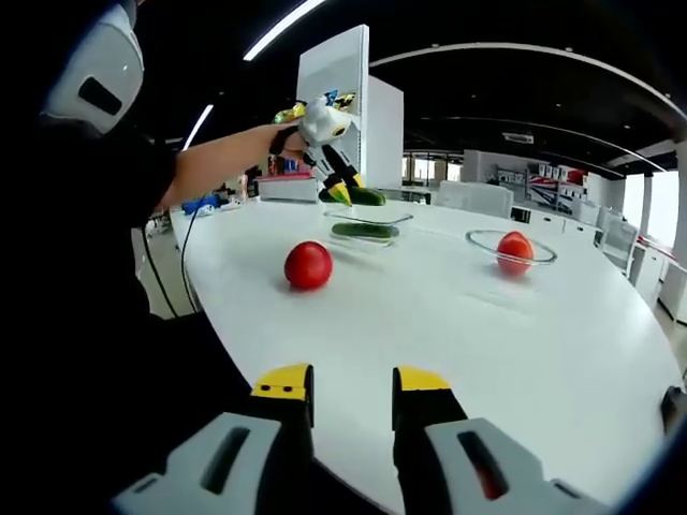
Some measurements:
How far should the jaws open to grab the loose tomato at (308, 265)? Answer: ~7.3 centimetres
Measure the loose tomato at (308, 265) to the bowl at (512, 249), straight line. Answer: ~33.8 centimetres
